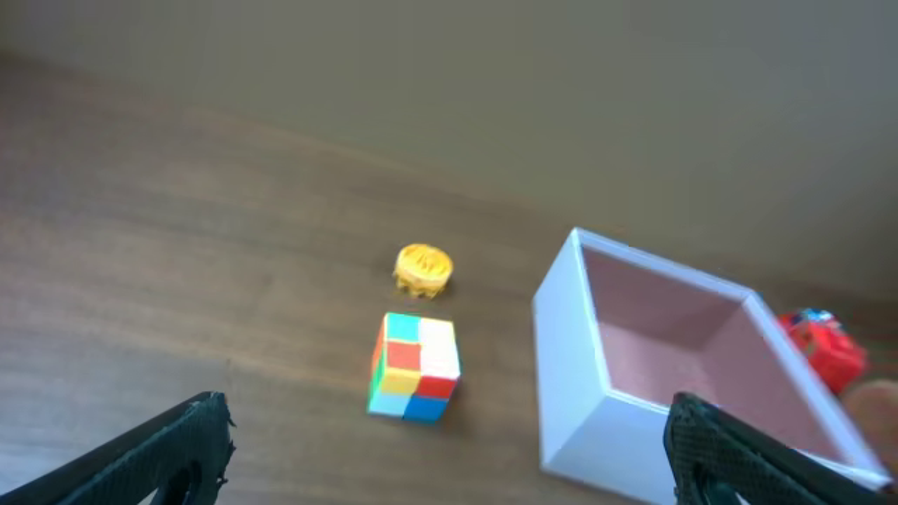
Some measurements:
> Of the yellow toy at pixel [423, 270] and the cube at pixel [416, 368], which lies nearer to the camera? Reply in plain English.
The yellow toy at pixel [423, 270] and the cube at pixel [416, 368] differ in depth, and the closer of them is the cube.
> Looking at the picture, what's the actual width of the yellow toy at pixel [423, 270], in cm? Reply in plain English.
The yellow toy at pixel [423, 270] has a width of 5.0 cm.
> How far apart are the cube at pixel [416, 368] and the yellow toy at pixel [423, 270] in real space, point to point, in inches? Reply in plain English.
Between the cube at pixel [416, 368] and the yellow toy at pixel [423, 270], the distance is 5.4 in.
